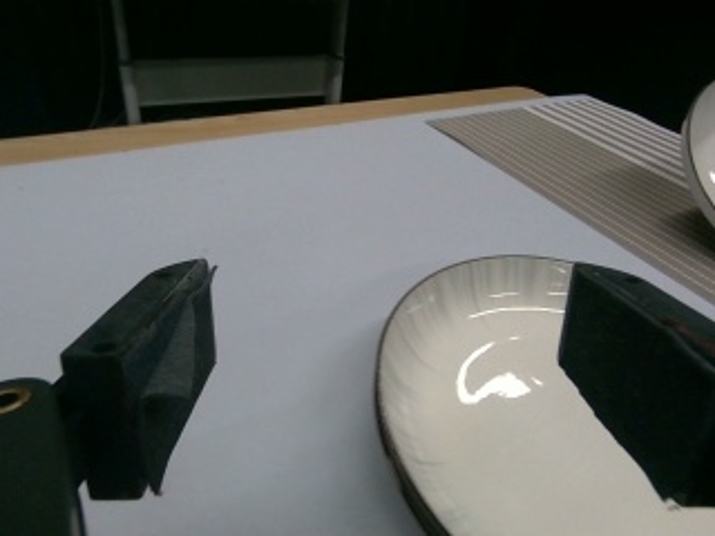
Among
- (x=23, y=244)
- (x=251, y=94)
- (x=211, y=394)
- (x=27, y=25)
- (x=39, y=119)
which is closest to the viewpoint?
(x=211, y=394)

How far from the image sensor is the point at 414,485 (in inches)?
6.20

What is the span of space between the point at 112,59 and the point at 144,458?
1718mm

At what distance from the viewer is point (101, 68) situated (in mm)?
1471

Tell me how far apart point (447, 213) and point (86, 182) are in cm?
27.1

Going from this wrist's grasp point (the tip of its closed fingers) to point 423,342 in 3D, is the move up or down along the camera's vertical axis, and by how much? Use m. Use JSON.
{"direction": "down", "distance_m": 0.028}

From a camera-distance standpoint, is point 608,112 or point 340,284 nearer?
point 340,284

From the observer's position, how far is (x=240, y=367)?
234 mm

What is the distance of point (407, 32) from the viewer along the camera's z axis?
60.89 inches

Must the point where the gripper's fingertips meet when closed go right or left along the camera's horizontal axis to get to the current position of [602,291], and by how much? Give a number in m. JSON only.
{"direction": "right", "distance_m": 0.040}

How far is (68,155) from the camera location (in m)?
0.39

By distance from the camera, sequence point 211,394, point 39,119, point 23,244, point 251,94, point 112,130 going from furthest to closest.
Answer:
point 251,94
point 39,119
point 112,130
point 23,244
point 211,394

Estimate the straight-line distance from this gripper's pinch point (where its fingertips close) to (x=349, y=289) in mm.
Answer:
178

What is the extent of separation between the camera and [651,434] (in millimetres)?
80

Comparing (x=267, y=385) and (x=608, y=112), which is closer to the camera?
(x=267, y=385)

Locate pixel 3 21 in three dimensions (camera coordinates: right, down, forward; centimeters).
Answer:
(-95.2, -66.4, 125.9)

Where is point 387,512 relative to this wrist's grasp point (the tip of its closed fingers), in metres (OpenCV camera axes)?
(0.006, 0.088, 0.075)

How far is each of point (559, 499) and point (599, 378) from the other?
0.13 metres

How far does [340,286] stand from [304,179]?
13.3cm

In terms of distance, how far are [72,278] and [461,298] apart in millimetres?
215

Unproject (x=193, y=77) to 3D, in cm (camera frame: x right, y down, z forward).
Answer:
(-54.7, -63.6, 159.1)

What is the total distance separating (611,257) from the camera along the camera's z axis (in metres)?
0.35

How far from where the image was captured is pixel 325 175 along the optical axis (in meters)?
0.40

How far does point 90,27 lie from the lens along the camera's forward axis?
1.40 m

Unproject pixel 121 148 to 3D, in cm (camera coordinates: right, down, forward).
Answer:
(-20.2, -10.2, 40.6)

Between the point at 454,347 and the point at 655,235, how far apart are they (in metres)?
0.24

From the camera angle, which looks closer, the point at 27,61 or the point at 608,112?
the point at 608,112
